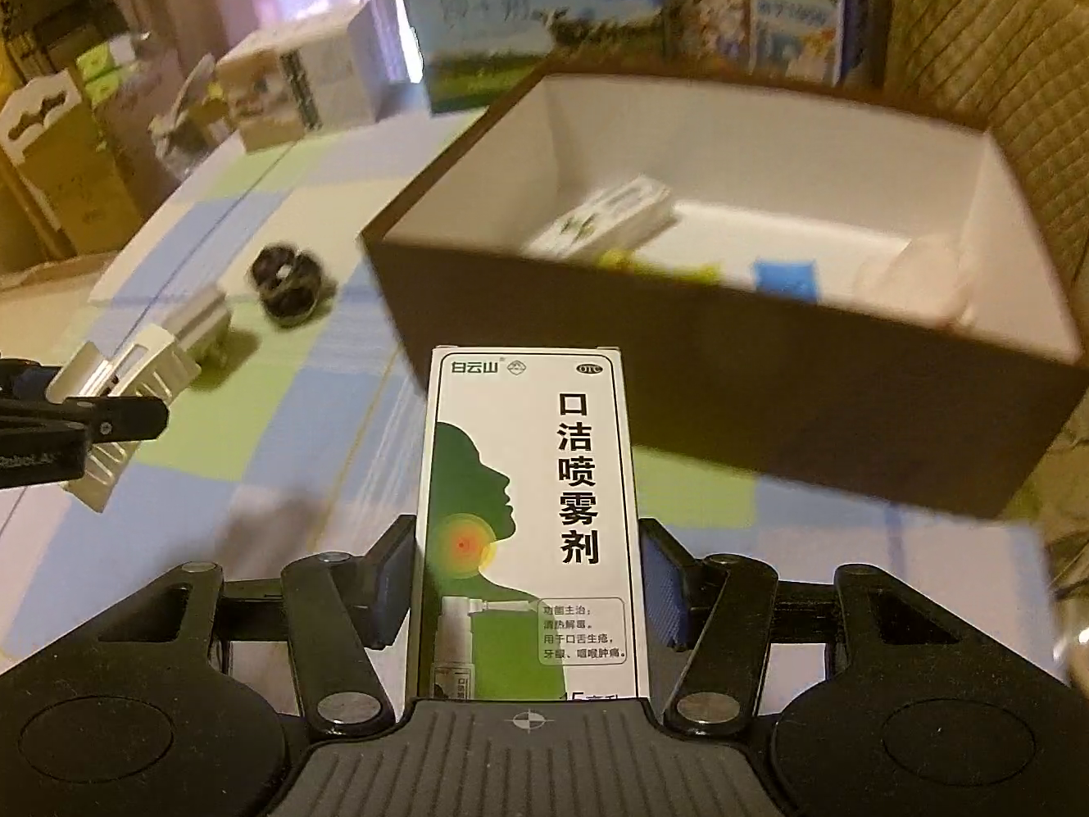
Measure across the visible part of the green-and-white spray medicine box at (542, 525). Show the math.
Actual span ≈ 4.9 cm
Endpoints: (418, 525), (637, 525)
Apparent span = 637 - 418 = 219 px
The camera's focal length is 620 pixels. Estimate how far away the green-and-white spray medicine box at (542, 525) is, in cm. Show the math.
Depth = focal length * actual span / apparent span = 620 * 4.9 / 219 = 13.9 cm
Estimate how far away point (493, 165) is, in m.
0.39
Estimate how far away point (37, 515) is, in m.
0.35
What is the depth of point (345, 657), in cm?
6.7
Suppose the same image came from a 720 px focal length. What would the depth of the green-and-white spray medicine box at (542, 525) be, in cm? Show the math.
Depth = focal length * actual span / apparent span = 720 * 4.9 / 219 = 16.1 cm
